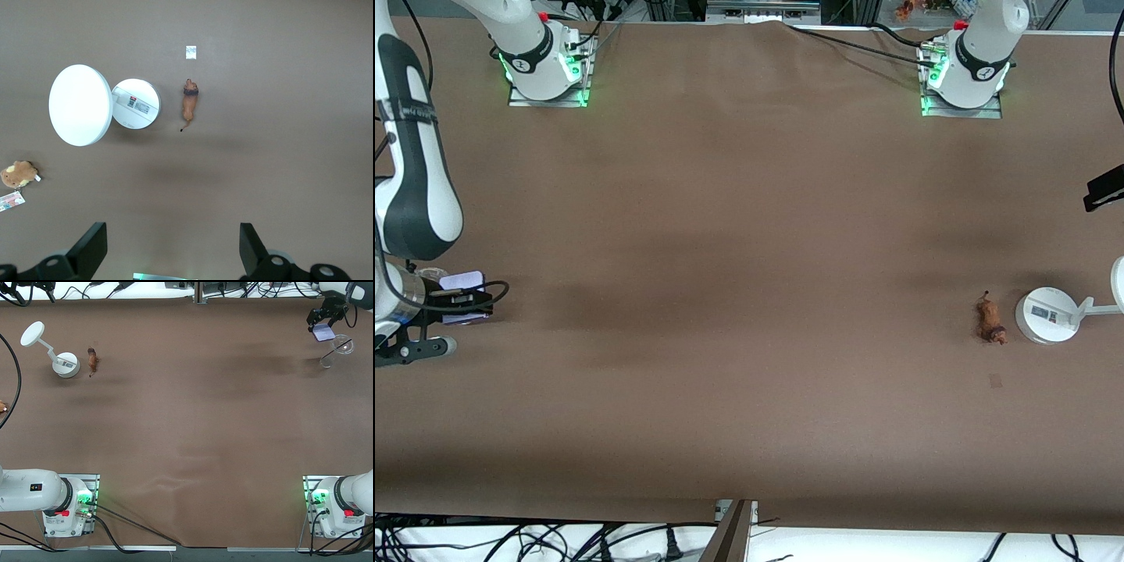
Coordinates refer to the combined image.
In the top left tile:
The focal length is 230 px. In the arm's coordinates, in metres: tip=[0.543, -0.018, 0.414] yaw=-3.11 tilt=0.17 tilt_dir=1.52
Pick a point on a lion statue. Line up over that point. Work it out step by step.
Lion statue: at (189, 105)
Where the gripper would land: (186, 124)
Offset right in the picture ≈ 0.010 m
Offset up in the picture ≈ 0.054 m
Picture right, in the arm's axes = (cos(yaw), sin(yaw)) = (cos(-3.11), sin(-3.11)) = (-1.000, -0.032)
Picture up, in the arm's axes = (-sin(yaw), cos(yaw)) = (0.032, -1.000)
Move = offset right × picture right + offset up × picture up = 0.010 × (-1.000, -0.032) + 0.054 × (0.032, -1.000) = (-0.008, -0.054) m
New position = tip + move = (0.543, -0.018) + (-0.008, -0.054) = (0.535, -0.072) m
Distance to move = √((-0.008)² + (-0.054)²) = 0.055 m
Already lined up (within 0.02 m)? 0.055 ≥ 0.02, so no
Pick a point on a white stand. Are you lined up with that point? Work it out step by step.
White stand: at (136, 103)
Where the gripper would land: (186, 124)
Offset right in the picture ≈ -0.117 m
Offset up in the picture ≈ 0.057 m
Picture right, in the arm's axes = (cos(yaw), sin(yaw)) = (cos(-3.11), sin(-3.11)) = (-1.000, -0.032)
Picture up, in the arm's axes = (-sin(yaw), cos(yaw)) = (0.032, -1.000)
Move = offset right × picture right + offset up × picture up = -0.117 × (-1.000, -0.032) + 0.057 × (0.032, -1.000) = (0.119, -0.053) m
New position = tip + move = (0.543, -0.018) + (0.119, -0.053) = (0.662, -0.071) m
Distance to move = √(0.119² + (-0.053)²) = 0.130 m
Lined up (within 0.02 m)? 0.130 ≥ 0.02, so no
